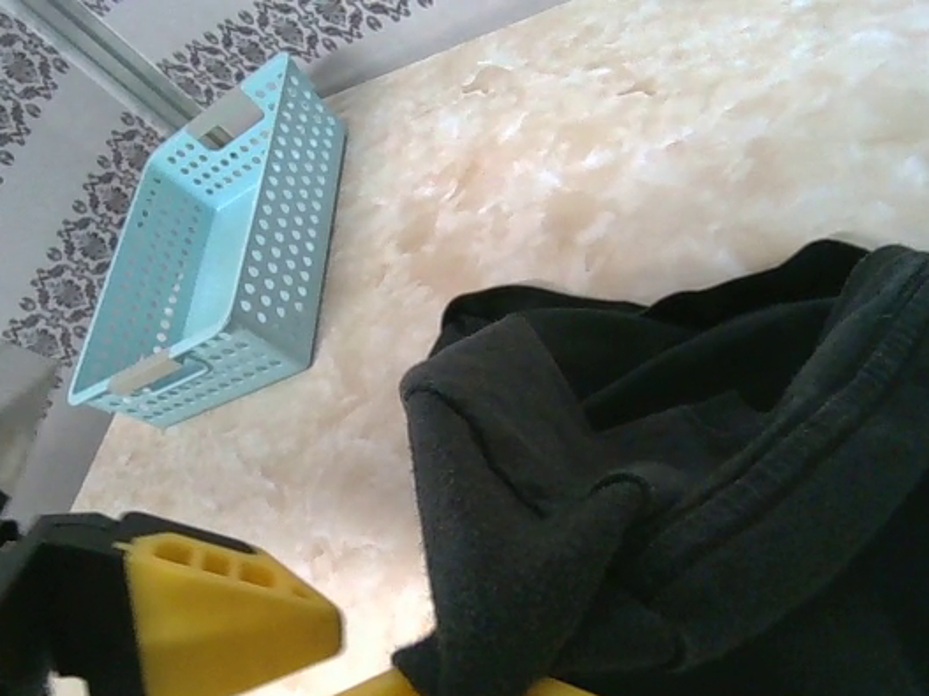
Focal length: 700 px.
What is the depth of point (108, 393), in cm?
54.0
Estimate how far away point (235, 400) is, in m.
0.57
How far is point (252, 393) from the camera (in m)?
0.56
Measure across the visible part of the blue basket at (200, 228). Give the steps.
Real span ≈ 31.8 cm
Edges: (173, 423), (294, 66)
Apparent span = √((294 − 173)² + (423 − 66)²) = 377 px
